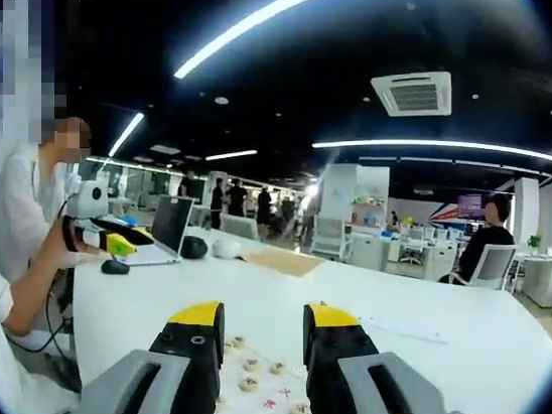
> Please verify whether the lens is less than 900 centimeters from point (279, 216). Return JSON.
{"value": true}
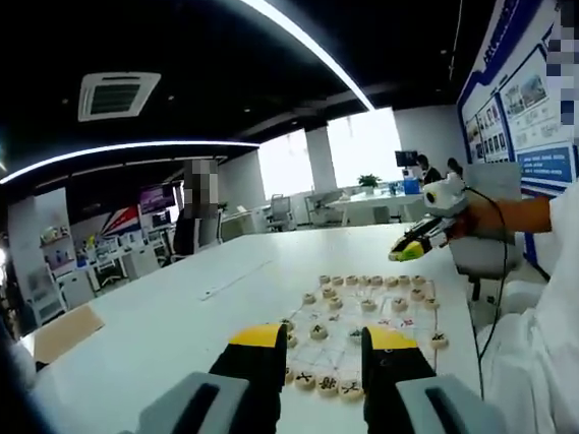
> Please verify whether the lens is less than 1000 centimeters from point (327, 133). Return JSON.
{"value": true}
